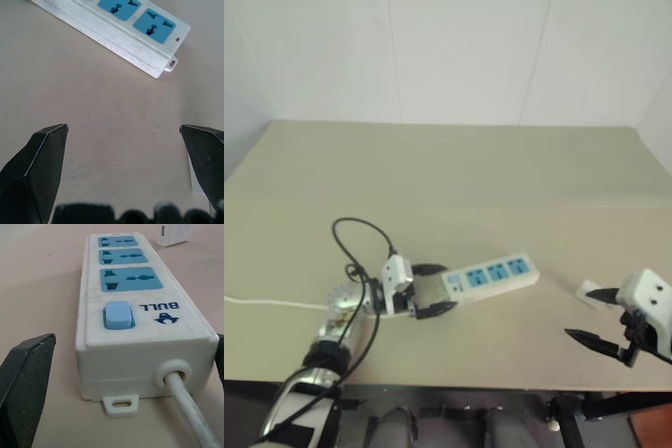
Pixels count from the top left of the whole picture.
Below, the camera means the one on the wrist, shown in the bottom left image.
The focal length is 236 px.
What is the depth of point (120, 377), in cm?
9.6
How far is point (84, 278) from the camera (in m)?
0.139
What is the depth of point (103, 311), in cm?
10.5
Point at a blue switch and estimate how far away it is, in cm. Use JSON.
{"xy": [117, 315], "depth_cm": 9.5}
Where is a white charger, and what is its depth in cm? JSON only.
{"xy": [176, 227], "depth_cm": 27.2}
